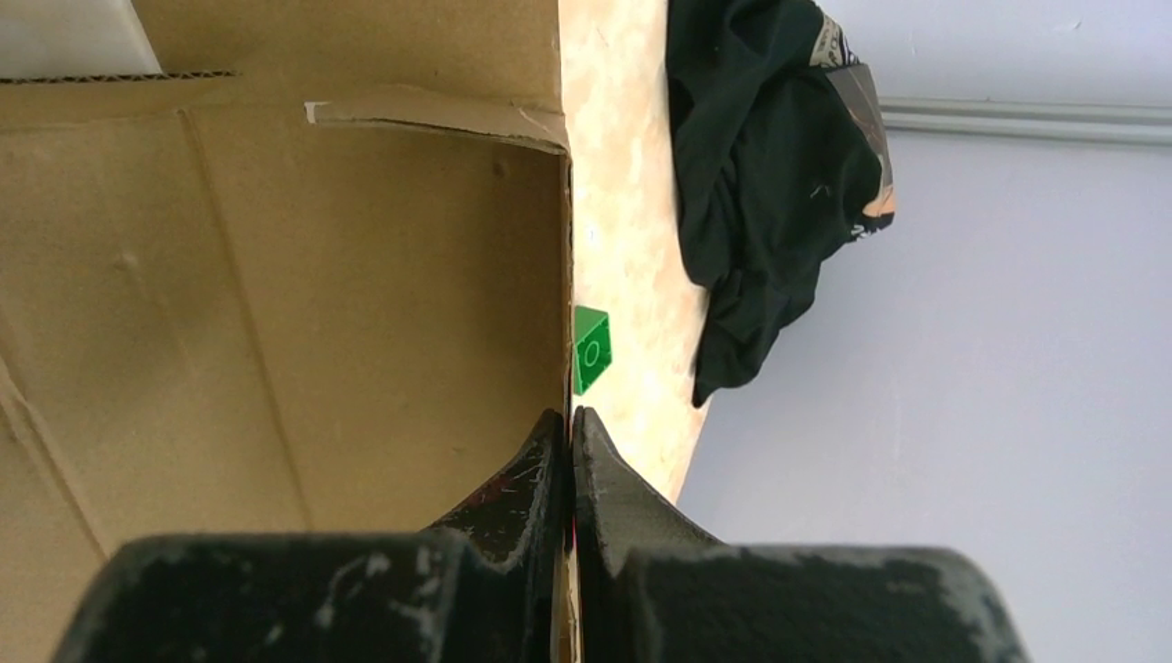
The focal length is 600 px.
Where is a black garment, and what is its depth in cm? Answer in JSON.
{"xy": [782, 171], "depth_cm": 44.9}
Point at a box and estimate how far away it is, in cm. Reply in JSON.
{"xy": [286, 206], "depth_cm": 14.8}
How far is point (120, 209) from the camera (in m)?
0.13
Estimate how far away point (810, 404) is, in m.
0.61
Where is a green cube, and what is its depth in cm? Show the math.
Position in the image: (592, 321)
Endpoints: (591, 383), (593, 310)
Apparent size = sqrt((593 - 591)^2 + (383 - 310)^2) = 73 px
True size ≈ 3.7 cm
Depth = focal length * true size / apparent size = 600 * 3.7 / 73 = 30.4 cm
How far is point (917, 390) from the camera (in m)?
0.57
